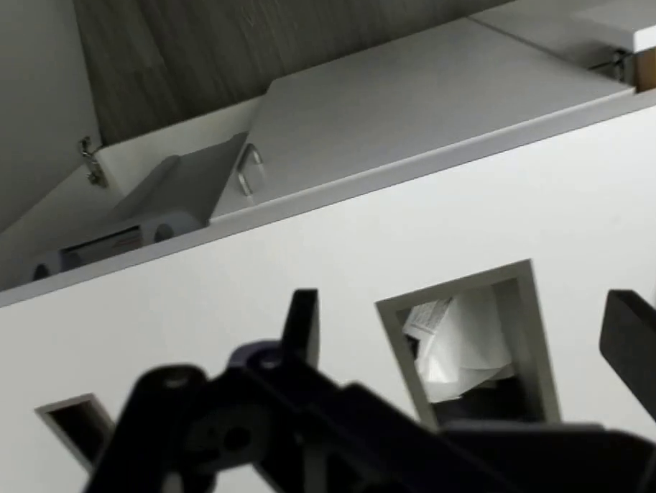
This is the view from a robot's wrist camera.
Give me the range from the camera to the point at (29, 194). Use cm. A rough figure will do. 102
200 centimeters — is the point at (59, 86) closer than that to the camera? Yep
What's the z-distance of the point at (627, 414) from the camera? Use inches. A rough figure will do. 25
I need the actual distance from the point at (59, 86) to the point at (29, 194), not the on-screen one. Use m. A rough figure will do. 0.28
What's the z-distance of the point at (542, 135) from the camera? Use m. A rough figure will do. 0.48
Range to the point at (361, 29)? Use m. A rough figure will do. 1.32
